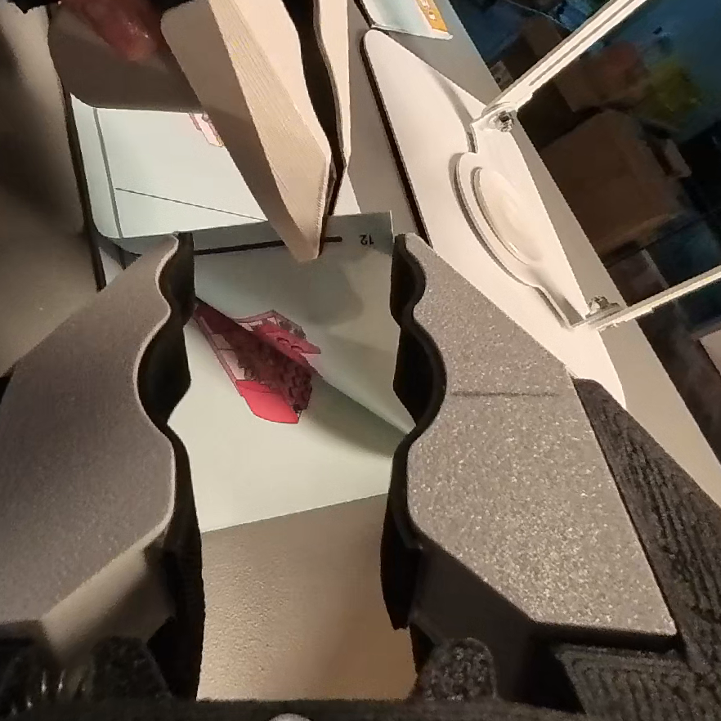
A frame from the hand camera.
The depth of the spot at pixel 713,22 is 409.4 centimeters.
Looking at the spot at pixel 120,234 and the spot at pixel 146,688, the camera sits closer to the spot at pixel 146,688.
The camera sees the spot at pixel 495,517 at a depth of 7.7 centimeters.
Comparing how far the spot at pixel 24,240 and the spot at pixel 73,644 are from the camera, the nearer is the spot at pixel 73,644.
